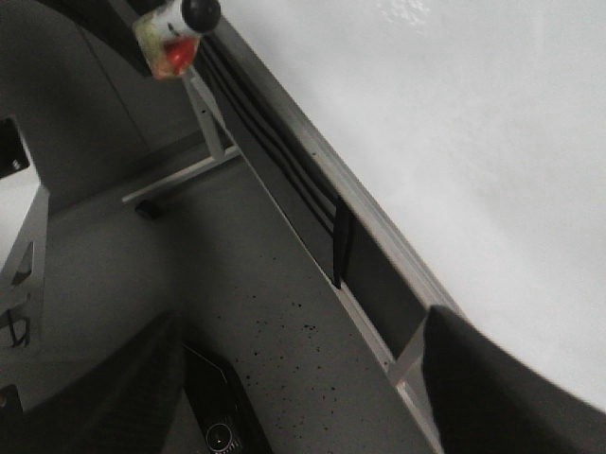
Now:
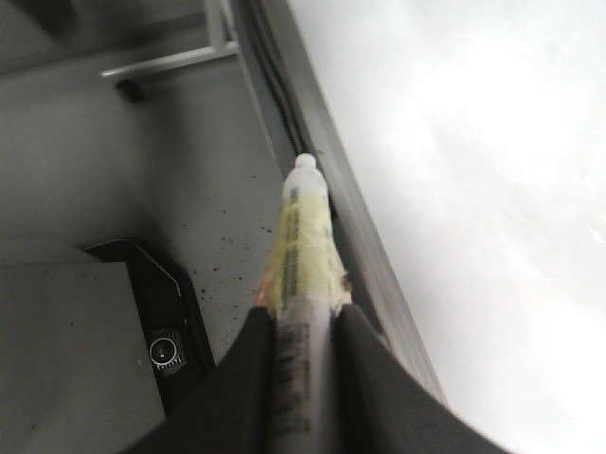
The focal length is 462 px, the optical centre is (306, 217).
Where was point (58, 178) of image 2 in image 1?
[95, 302]
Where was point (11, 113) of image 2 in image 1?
[47, 254]
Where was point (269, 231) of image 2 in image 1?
[300, 305]
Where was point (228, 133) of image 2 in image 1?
[242, 225]
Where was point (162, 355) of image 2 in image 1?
[219, 440]
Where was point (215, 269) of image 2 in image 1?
[255, 353]
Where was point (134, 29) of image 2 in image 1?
[144, 158]
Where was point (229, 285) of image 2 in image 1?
[272, 365]
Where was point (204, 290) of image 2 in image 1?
[248, 377]
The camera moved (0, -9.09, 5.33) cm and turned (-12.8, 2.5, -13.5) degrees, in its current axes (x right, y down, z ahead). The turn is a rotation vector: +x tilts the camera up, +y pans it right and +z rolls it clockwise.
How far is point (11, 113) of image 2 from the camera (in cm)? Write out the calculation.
In image 1: (47, 254)
Lens distortion: small
Corrected for the turn = (47, 254) rotated by (12.8, -2.5, 13.5) degrees = (25, 83)
Shift in y = 83 - 113 = -30 px
Pixels from centre = 83 - 217 = -134 px
Depth = (focal length * move down - pixels from centre * move ahead) / shift = (462 * (-9.09) - (-134) * 5.33) / (-30) = (-4199.58 - (-714.22)) / (-30) = -3485.36 / (-30) = 116.2 cm
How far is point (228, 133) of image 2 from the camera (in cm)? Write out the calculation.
In image 1: (242, 225)
Lens distortion: small
Corrected for the turn = (242, 225) rotated by (12.8, -2.5, 13.5) degrees = (232, 103)
Shift in y = 103 - 133 = -30 px
Pixels from centre = 103 - 217 = -114 px
Depth = (focal length * move down - pixels from centre * move ahead) / shift = (462 * (-9.09) - (-114) * 5.33) / (-30) = (-4199.58 - (-607.62)) / (-30) = -3591.96 / (-30) = 119.7 cm
